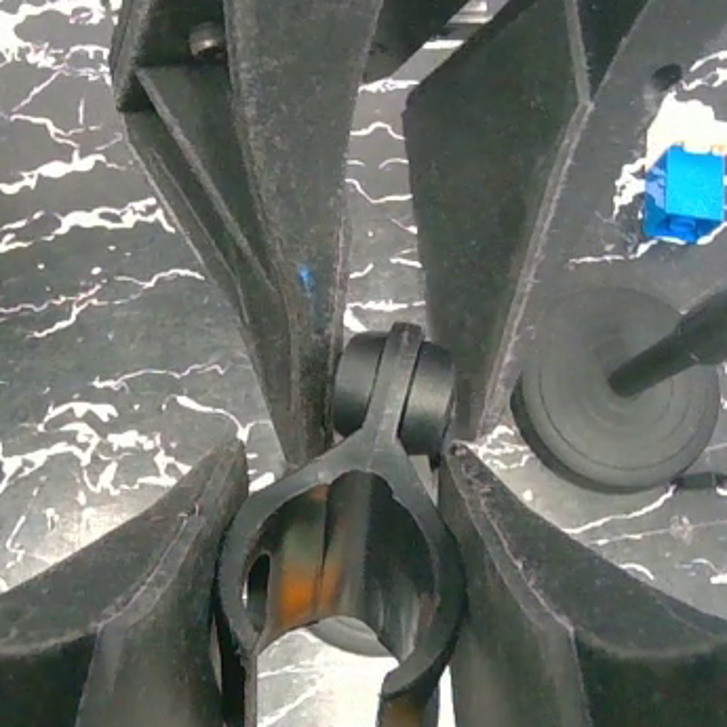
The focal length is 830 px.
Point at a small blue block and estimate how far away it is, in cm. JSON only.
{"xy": [683, 186], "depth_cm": 43.8}
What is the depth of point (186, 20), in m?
0.126
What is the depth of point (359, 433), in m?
0.124
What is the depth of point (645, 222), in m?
0.463
